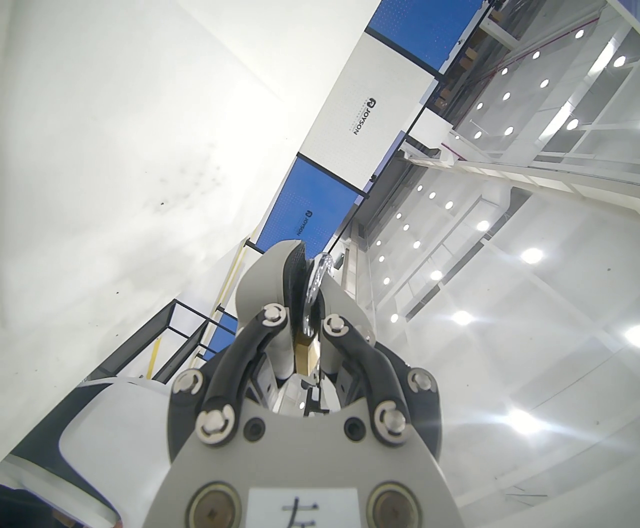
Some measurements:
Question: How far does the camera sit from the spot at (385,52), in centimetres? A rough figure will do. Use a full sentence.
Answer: The spot at (385,52) has a depth from the camera of 237 centimetres.

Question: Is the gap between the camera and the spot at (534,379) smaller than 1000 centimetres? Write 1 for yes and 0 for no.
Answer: 1

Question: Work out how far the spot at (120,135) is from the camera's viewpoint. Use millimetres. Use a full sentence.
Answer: The spot at (120,135) is at a depth of 128 millimetres.

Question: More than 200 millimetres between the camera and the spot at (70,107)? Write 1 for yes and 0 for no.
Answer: 0

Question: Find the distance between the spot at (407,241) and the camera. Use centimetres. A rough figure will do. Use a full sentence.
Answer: The range from the camera to the spot at (407,241) is 948 centimetres.

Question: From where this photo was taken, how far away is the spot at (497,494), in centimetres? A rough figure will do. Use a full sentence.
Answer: From the viewpoint of this photo, the spot at (497,494) is 500 centimetres away.

